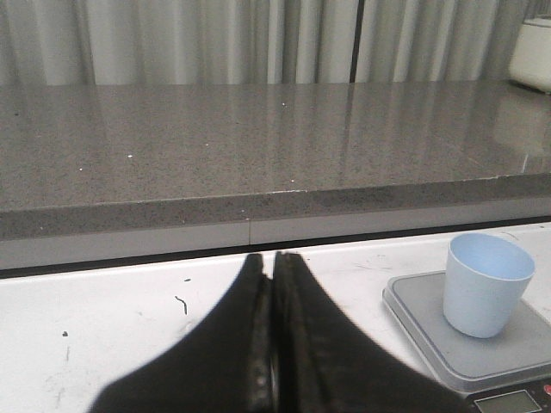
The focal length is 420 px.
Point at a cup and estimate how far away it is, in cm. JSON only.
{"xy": [486, 288], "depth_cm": 38.0}
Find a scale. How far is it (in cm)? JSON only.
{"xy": [500, 372], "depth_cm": 38.5}
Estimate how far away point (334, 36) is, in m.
1.15
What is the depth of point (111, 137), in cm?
73.8
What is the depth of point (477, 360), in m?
0.40
